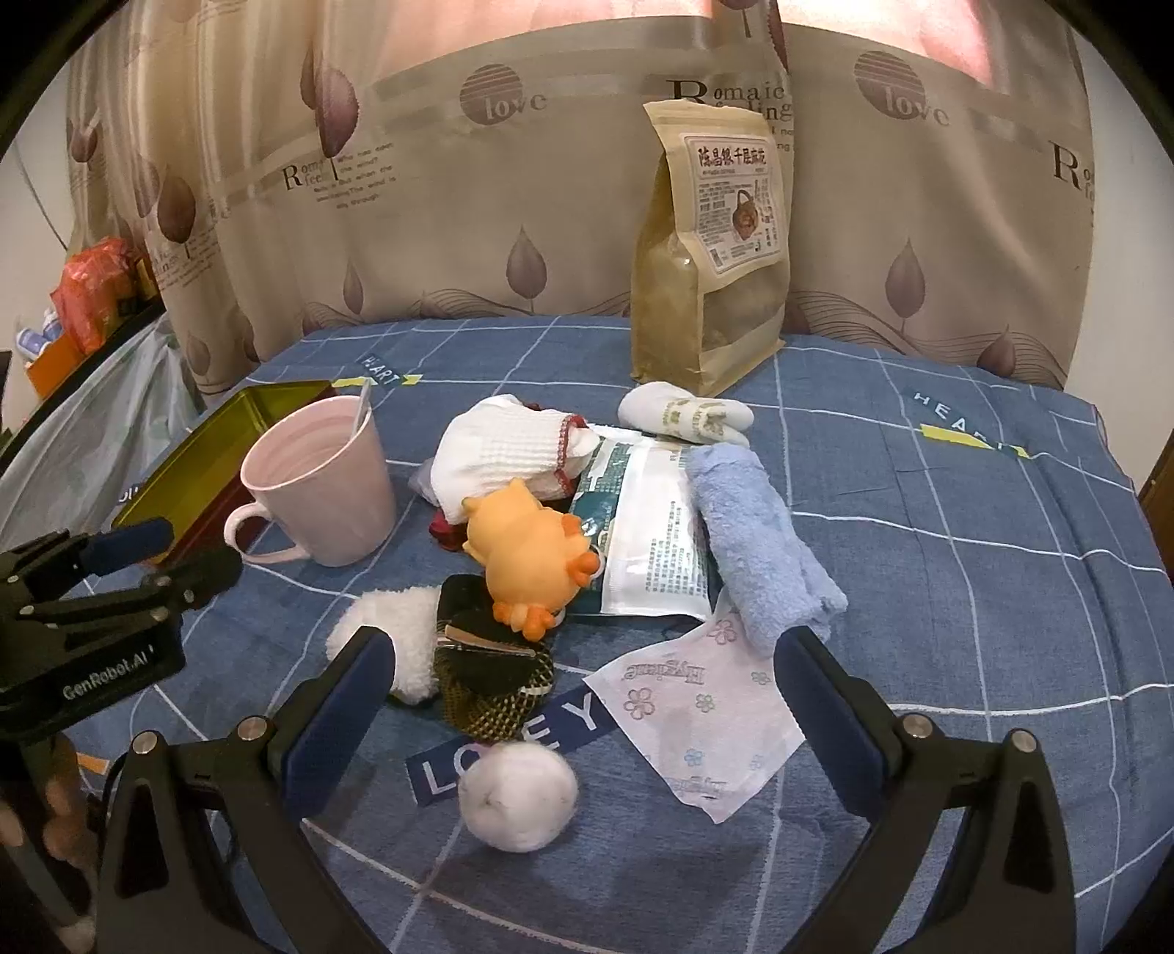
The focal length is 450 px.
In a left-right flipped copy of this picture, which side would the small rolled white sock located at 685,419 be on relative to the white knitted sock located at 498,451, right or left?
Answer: left
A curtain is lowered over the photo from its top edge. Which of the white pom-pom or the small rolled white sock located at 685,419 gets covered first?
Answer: the small rolled white sock
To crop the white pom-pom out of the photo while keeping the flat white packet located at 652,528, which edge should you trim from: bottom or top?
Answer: bottom
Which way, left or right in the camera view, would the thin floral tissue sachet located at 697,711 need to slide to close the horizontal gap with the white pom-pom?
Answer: left
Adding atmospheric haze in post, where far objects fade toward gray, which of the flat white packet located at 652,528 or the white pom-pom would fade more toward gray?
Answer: the flat white packet
